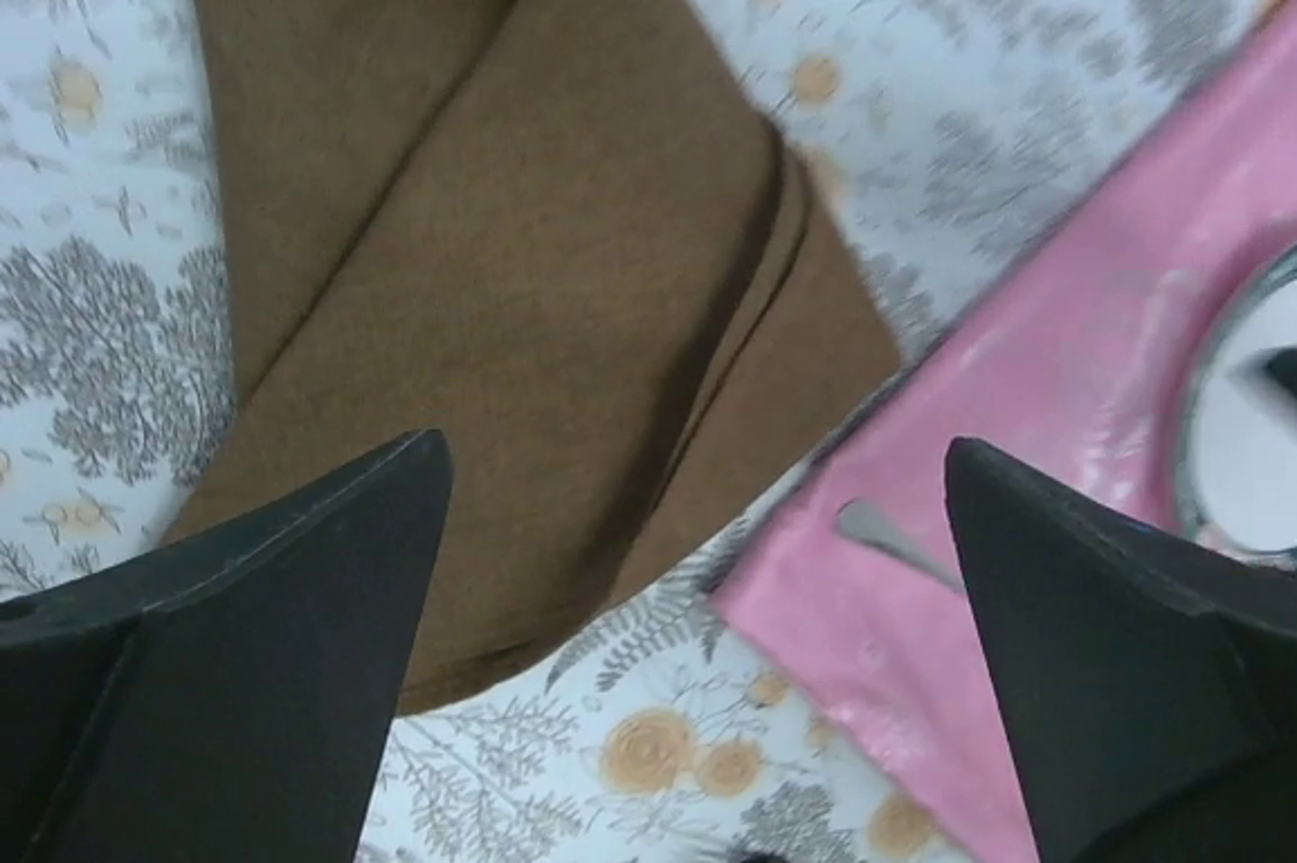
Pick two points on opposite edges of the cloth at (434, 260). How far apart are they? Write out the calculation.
Actual span ≈ 18.9 cm
Opposite edges: (237, 393), (723, 68)
Apparent span = sqrt((723 - 237)^2 + (393 - 68)^2) = 585 px
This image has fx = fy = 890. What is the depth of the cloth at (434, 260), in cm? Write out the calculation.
Depth = focal length * actual span / apparent span = 890 * 18.9 / 585 = 28.8 cm
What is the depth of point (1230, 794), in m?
0.069
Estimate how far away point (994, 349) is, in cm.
37.0
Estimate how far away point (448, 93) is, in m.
0.280
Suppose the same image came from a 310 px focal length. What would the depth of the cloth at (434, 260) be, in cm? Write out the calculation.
Depth = focal length * actual span / apparent span = 310 * 18.9 / 585 = 10.0 cm
